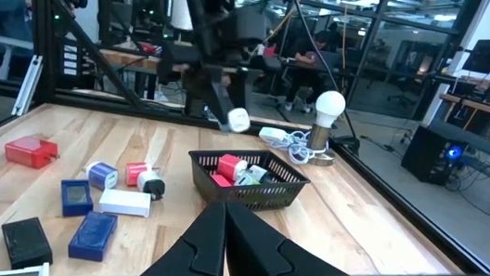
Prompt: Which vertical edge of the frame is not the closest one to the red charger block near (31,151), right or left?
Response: right

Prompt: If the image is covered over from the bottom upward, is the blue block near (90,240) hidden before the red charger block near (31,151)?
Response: yes

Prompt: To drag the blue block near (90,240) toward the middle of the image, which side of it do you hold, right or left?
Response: right

